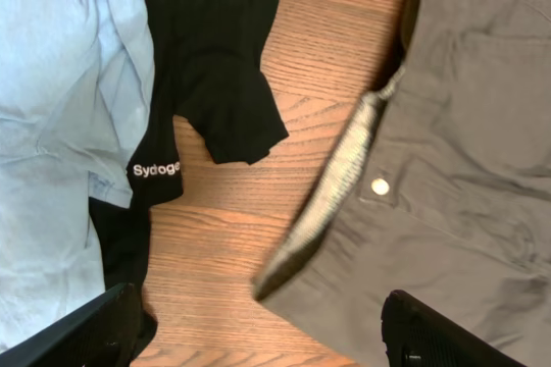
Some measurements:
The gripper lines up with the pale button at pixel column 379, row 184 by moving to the right.
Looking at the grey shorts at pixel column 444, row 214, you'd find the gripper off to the left in this shot.
